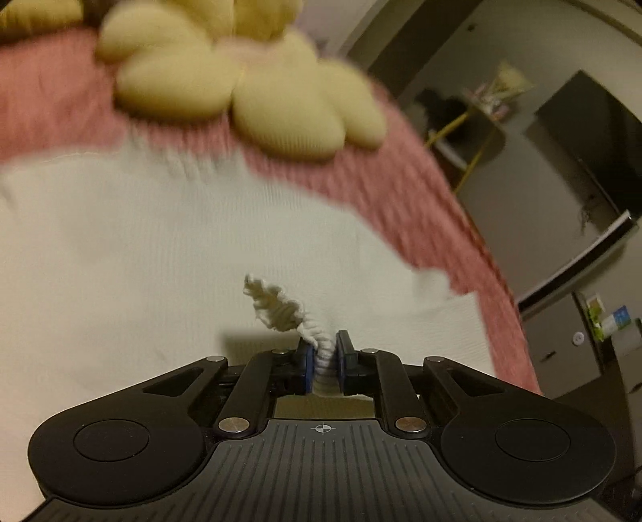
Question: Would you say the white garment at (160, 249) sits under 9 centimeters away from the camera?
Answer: no

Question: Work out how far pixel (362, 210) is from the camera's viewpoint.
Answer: About 33.8 centimeters from the camera.

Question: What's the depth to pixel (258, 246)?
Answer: It's about 23.6 centimeters away.

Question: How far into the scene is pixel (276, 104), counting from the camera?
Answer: It's roughly 30.6 centimeters from the lens.

